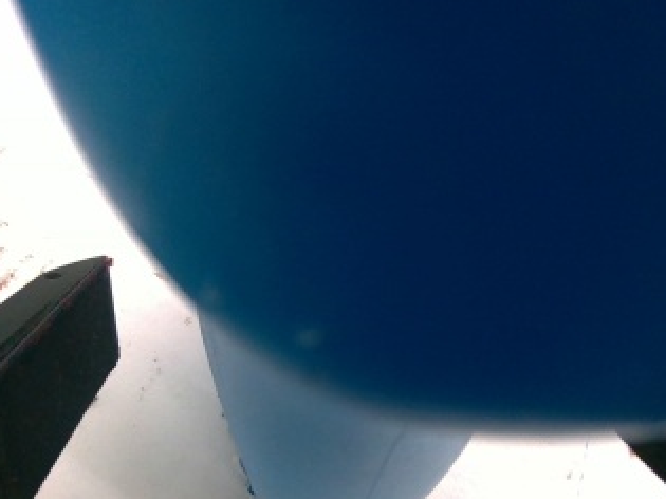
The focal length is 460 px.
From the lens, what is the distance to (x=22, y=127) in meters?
0.216

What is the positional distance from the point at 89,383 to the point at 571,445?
0.148m

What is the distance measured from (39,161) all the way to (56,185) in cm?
1.9

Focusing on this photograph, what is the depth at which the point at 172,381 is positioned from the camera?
15.5 centimetres

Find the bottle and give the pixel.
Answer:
[430, 193]

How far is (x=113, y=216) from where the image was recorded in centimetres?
19.1

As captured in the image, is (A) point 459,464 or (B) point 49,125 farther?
(B) point 49,125

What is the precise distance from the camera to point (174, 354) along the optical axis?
161 mm

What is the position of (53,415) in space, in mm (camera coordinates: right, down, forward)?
(-46, 27, 71)

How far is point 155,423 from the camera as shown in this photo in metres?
0.147

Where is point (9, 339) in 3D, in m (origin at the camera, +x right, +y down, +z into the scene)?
(-0.047, 0.013, 0.063)

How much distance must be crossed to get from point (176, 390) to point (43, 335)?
9.3 cm

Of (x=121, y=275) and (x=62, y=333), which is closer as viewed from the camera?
(x=62, y=333)

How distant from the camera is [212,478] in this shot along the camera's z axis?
14.0 centimetres

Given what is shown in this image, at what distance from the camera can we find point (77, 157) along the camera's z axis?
0.208 m

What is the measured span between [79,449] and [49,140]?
151 mm

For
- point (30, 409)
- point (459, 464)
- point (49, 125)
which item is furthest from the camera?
point (49, 125)

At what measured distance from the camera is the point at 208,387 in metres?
0.155
